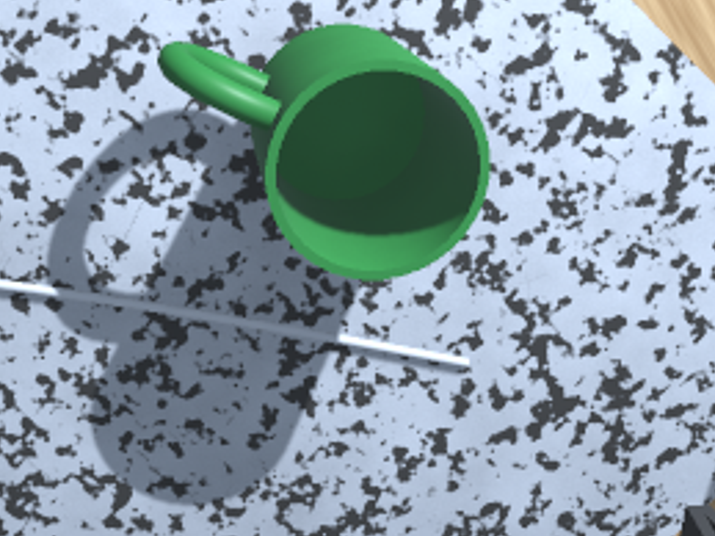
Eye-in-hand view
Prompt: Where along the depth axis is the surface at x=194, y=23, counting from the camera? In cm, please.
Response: It's roughly 35.1 centimetres from the lens.

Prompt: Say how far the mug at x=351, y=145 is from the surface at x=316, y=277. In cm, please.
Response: Roughly 5.4 centimetres in a straight line.

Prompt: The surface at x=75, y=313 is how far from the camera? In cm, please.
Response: It's about 38.0 centimetres away.

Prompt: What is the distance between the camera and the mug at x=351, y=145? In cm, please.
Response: Maybe 37.0 centimetres.

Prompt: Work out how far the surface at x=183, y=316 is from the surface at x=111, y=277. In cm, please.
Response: I'd say 3.0 centimetres.

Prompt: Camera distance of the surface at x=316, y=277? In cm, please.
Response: Looks like 39.0 centimetres.

